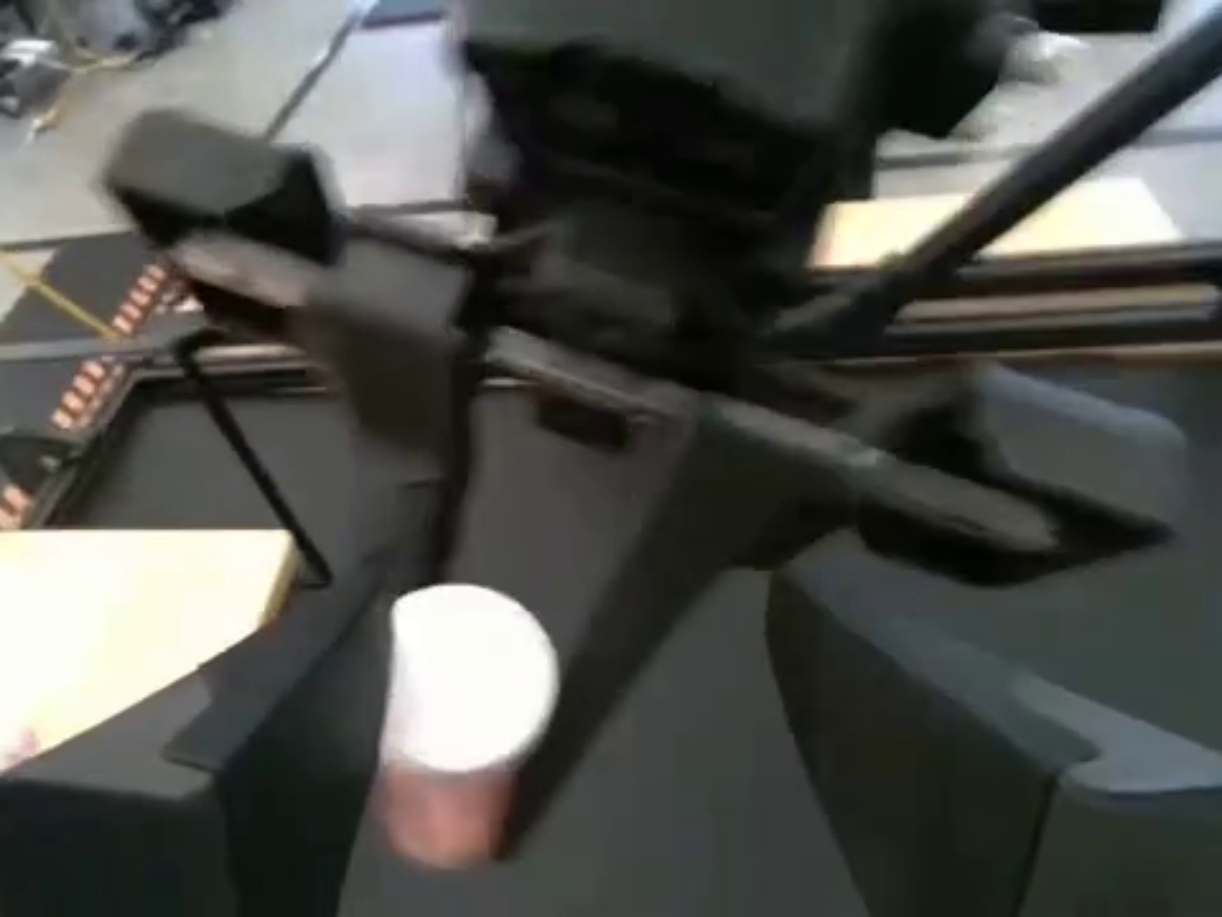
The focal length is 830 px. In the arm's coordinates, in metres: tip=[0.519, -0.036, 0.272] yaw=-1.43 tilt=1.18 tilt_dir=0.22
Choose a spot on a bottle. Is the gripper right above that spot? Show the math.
Bottle: at (454, 727)
Where the gripper would land: (607, 691)
Gap right in the picture ~ -0.017 m
Gap up in the picture ~ -0.016 m
Picture right, in the arm's axes = (cos(yaw), sin(yaw)) = (cos(-1.43), sin(-1.43)) = (0.140, -0.990)
Picture up, in the arm's axes = (-sin(yaw), cos(yaw)) = (0.990, 0.140)
Move = gap right * picture right + gap up * picture up = -0.017 * (0.140, -0.990) + (-0.016) * (0.990, 0.140) = (-0.018, 0.015) m
Target = tip + move = (0.519, -0.036) + (-0.018, 0.015) = (0.501, -0.021) m
Length of the move = sqrt((-0.018)**2 + 0.015**2) = 0.023 m
Lined up (within 0.02 m)? 0.023 >= 0.02, so no
